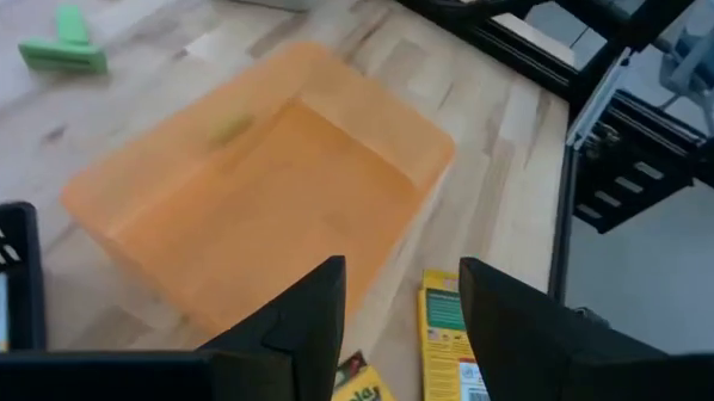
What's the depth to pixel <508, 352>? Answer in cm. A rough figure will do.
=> Approx. 8cm
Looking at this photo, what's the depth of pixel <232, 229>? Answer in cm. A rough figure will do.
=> Approx. 31cm
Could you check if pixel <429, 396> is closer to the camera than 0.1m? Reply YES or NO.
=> NO
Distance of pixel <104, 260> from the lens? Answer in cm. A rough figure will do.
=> Approx. 27cm
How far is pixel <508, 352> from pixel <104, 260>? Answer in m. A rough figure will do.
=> Approx. 0.29m
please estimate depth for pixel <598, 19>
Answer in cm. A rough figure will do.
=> Approx. 49cm
